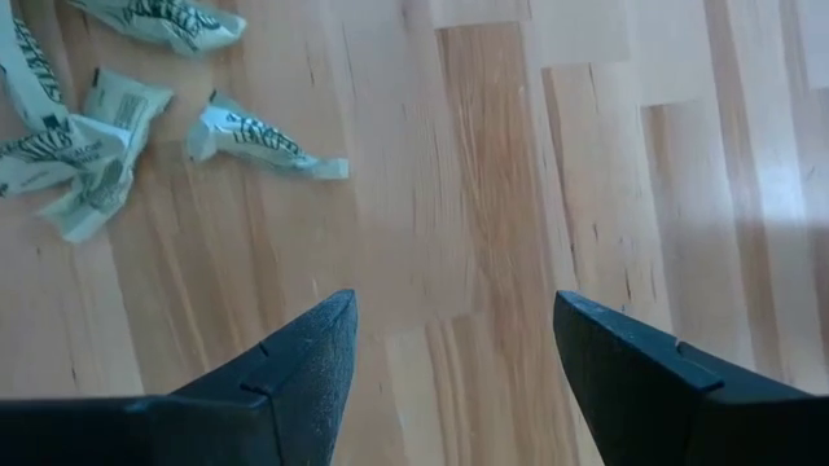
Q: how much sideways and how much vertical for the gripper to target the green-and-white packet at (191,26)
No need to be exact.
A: 86 mm left, 72 mm up
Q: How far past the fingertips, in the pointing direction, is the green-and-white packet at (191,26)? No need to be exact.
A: 57 mm
